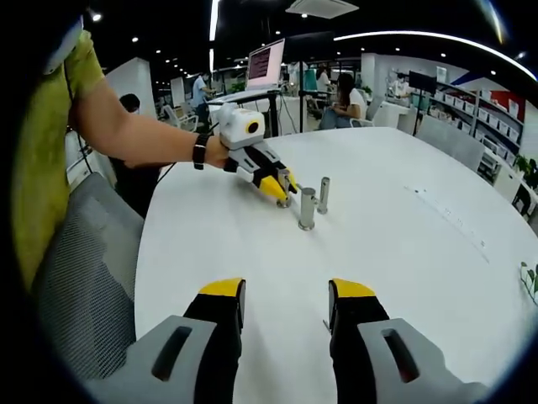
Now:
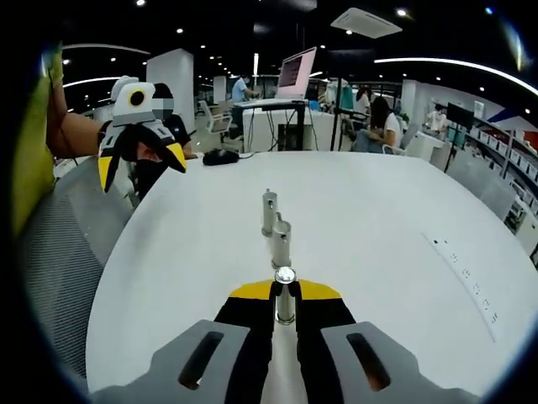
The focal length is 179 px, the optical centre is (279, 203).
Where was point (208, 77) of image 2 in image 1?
[165, 81]
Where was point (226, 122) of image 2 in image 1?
[192, 122]
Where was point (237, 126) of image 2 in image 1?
[204, 124]
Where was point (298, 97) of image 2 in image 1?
[271, 86]
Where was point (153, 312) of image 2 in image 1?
hidden
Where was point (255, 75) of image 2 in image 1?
[212, 70]
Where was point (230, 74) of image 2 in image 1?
[187, 74]
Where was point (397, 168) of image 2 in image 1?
[371, 139]
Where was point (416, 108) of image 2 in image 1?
[377, 80]
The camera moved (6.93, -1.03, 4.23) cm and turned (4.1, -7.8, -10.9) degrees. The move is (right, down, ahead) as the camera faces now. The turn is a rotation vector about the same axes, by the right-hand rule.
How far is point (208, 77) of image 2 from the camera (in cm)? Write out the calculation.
Same point in image 1: (165, 81)
Lens distortion: too large to triangulate
Depth ≈ 435.8 cm
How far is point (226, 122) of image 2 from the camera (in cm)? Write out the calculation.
Same point in image 1: (192, 122)
Lens distortion: too large to triangulate
Depth ≈ 253.4 cm
